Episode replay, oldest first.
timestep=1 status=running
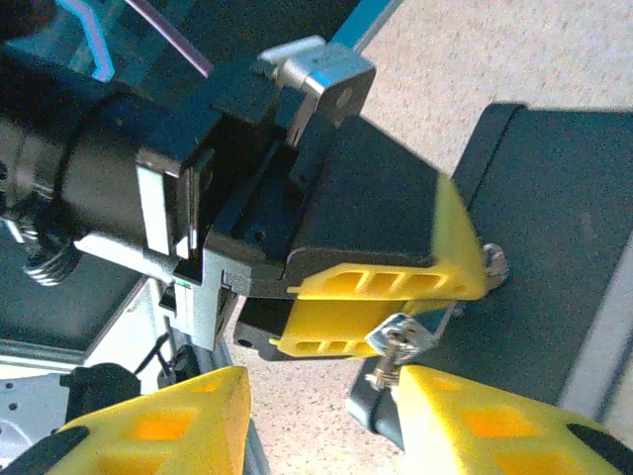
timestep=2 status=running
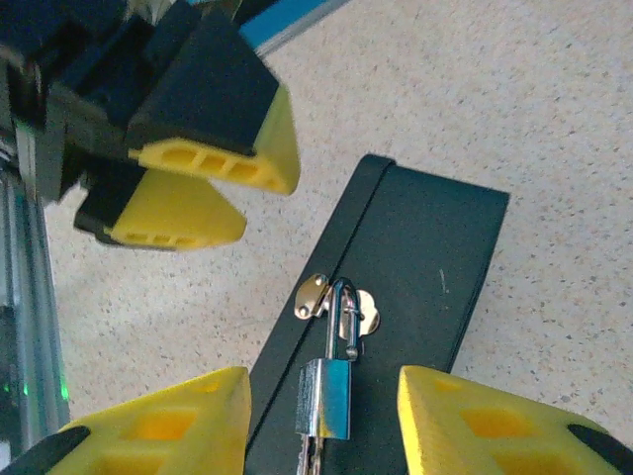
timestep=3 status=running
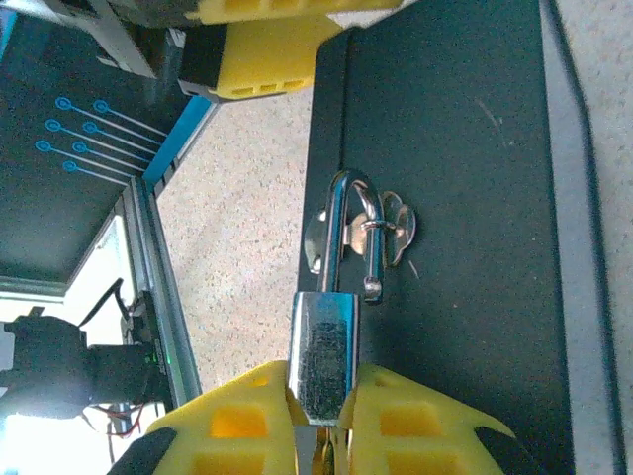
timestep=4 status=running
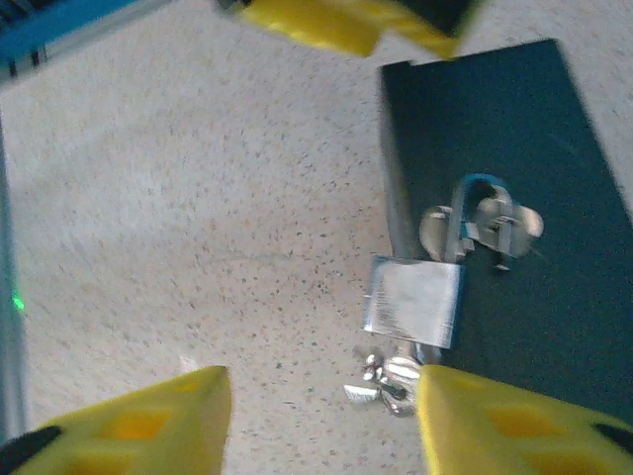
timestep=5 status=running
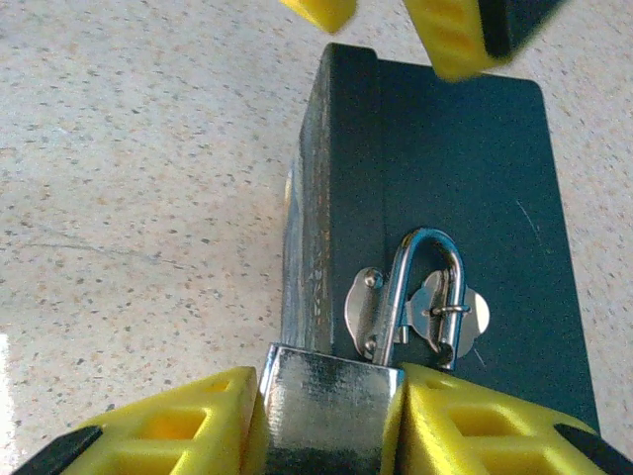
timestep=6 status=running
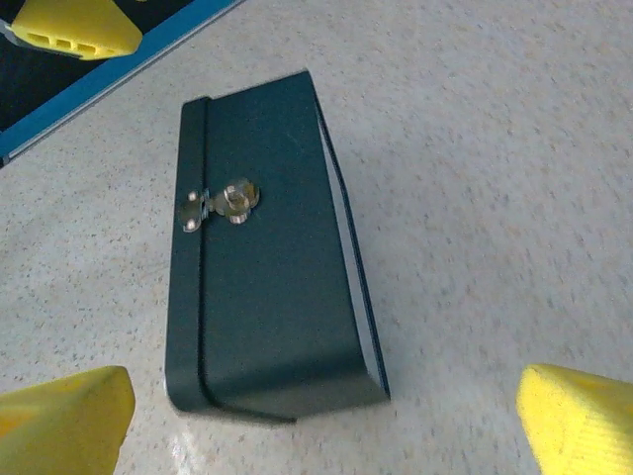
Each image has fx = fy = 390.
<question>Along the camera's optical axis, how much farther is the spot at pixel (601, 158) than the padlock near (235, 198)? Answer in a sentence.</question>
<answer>I'd say 97 mm.</answer>
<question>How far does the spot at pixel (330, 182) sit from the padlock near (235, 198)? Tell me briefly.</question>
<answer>~44 mm</answer>
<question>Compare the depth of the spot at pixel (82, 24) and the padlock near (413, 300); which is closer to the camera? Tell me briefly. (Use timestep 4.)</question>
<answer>The padlock near (413, 300), by the look of it.</answer>
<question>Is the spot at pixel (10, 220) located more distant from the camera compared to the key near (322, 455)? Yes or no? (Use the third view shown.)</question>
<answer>yes</answer>
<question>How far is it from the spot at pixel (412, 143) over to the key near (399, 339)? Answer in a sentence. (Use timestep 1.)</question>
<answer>It comes to 295 mm.</answer>
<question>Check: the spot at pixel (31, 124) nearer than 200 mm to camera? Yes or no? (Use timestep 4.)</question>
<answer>no</answer>
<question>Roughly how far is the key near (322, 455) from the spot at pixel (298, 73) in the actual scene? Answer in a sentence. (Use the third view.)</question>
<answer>It comes to 148 mm.</answer>
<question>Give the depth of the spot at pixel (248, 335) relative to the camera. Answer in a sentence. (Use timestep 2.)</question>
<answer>It's roughly 324 mm from the lens.</answer>
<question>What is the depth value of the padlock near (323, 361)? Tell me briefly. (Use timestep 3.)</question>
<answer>Looks like 79 mm.</answer>
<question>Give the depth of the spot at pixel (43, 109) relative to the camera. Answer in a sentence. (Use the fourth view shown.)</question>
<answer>That's 387 mm.</answer>
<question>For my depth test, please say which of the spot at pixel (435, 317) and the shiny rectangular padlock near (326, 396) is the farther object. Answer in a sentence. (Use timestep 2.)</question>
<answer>The spot at pixel (435, 317) is the more distant one.</answer>
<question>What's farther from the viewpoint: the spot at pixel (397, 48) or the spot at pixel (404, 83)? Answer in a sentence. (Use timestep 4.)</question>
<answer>The spot at pixel (397, 48) is the farther one.</answer>
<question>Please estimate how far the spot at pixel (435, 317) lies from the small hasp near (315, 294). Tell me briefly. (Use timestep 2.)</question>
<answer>Close to 53 mm.</answer>
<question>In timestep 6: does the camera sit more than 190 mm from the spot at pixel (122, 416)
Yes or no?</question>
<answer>no</answer>
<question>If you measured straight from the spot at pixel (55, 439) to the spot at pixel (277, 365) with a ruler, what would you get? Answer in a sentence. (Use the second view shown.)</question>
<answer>I get 114 mm.</answer>
